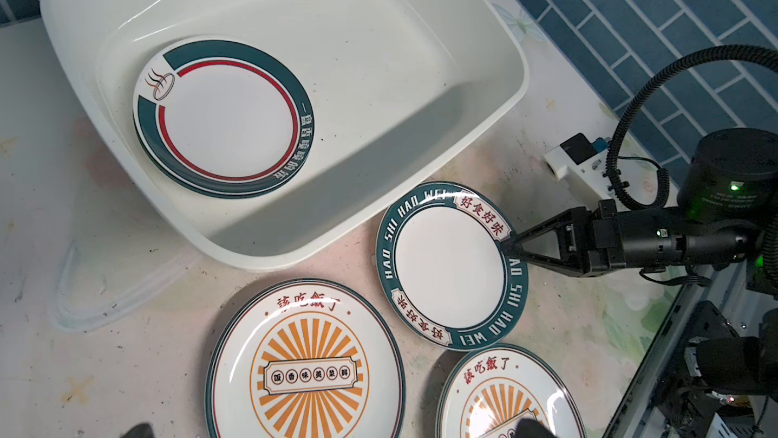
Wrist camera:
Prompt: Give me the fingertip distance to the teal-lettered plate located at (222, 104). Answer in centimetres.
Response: 34.5

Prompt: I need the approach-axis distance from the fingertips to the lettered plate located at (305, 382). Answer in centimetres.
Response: 17.1

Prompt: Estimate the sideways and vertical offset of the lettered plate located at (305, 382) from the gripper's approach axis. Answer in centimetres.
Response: 2.8 to the left; 18.9 down

